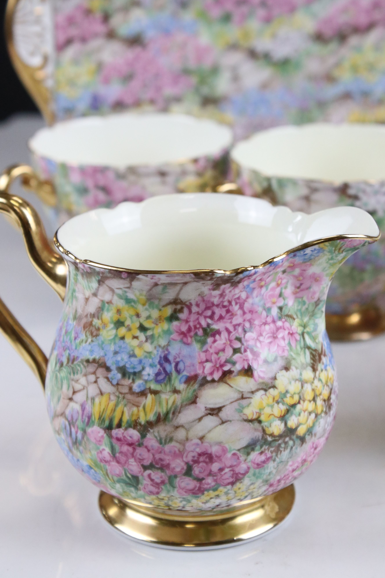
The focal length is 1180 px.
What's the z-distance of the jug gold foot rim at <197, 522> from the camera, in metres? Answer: 0.325 metres.
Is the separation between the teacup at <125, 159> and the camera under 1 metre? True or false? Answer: True.
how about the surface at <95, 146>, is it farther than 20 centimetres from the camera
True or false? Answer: True.
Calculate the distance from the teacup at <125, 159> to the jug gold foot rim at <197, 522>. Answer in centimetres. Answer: 24.4 centimetres.
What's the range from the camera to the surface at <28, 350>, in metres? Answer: 0.346 metres.
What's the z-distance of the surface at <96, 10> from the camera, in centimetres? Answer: 54.2 centimetres.
